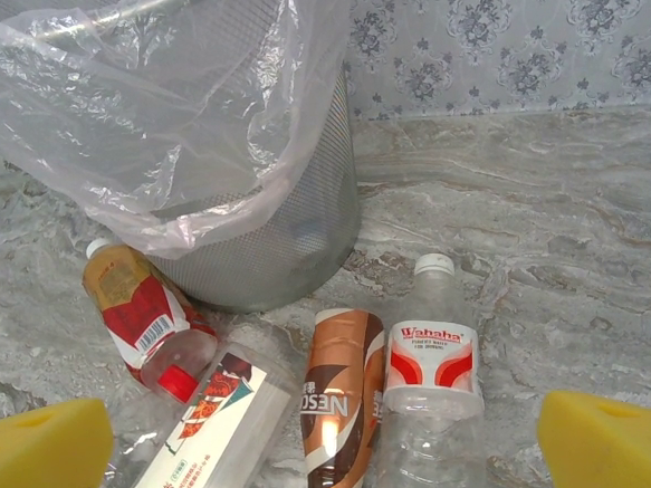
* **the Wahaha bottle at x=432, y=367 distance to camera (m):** 0.281
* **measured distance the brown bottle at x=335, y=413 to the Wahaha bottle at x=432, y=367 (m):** 0.070
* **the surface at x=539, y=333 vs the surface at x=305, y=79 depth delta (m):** 0.119
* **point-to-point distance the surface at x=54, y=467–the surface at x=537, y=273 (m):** 0.379
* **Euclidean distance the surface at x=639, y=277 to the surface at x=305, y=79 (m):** 0.317
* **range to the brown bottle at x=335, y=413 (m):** 0.281
